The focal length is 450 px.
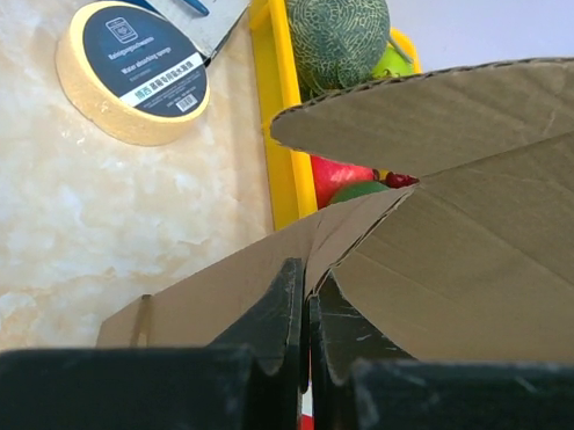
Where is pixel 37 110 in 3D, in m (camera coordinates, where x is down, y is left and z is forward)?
(-0.071, 0.169, 0.311)

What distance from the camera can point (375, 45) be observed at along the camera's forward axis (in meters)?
0.44

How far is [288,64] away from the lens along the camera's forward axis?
1.337 ft

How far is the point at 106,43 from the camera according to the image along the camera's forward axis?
0.32 meters

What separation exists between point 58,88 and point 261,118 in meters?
0.19

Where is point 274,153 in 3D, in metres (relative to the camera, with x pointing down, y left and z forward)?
(-0.057, 0.011, 0.421)

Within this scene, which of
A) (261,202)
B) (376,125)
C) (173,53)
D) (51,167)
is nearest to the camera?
(376,125)

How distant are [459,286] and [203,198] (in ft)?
0.84

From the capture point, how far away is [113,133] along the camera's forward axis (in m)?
0.34

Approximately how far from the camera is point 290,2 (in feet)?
1.43

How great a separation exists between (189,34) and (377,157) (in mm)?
331

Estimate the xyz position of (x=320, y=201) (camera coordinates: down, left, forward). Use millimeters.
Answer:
(-12, -28, 375)

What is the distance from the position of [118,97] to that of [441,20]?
0.51 metres

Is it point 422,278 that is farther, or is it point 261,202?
point 261,202

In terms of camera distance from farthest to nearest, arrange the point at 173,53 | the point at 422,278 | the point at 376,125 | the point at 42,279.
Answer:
the point at 173,53 > the point at 42,279 > the point at 422,278 > the point at 376,125

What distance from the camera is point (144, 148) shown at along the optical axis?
354 mm

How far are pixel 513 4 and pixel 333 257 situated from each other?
0.65 m

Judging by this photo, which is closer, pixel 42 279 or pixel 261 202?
pixel 42 279

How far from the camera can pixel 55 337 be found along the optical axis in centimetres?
26.9

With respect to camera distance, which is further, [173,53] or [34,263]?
[173,53]

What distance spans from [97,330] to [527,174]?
10.35 inches

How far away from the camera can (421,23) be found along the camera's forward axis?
64.5 centimetres

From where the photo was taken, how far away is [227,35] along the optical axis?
0.42 meters
